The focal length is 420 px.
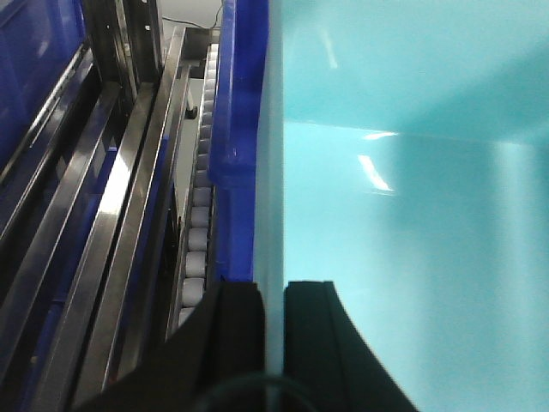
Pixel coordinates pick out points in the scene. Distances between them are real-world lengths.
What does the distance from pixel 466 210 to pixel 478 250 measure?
0.070 feet

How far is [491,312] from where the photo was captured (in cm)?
21.4

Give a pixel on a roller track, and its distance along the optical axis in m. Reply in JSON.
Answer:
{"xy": [198, 233], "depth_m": 0.552}

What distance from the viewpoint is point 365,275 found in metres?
0.217

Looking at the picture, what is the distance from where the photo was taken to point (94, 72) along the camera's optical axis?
0.726m

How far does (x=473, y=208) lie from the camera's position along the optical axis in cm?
23.0

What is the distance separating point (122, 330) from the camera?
0.415 metres

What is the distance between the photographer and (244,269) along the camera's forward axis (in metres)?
0.434

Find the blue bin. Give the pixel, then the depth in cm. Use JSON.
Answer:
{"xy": [412, 258], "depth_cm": 21.7}

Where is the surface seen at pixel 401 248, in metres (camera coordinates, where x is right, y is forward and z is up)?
(0.071, 0.219, -0.031)

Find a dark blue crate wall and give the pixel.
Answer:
(236, 129)

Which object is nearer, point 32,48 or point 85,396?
point 85,396

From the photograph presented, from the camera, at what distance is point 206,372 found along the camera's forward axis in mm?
77

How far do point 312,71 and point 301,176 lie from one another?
0.068 m

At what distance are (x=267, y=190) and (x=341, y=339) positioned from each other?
54mm

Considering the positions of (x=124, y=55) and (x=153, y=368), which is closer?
(x=153, y=368)

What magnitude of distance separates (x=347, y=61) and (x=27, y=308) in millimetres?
353

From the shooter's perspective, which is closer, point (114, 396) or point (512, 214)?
point (114, 396)

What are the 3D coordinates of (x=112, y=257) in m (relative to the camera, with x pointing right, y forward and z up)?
(-0.160, 0.454, -0.074)

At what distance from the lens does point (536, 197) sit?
9.26 inches
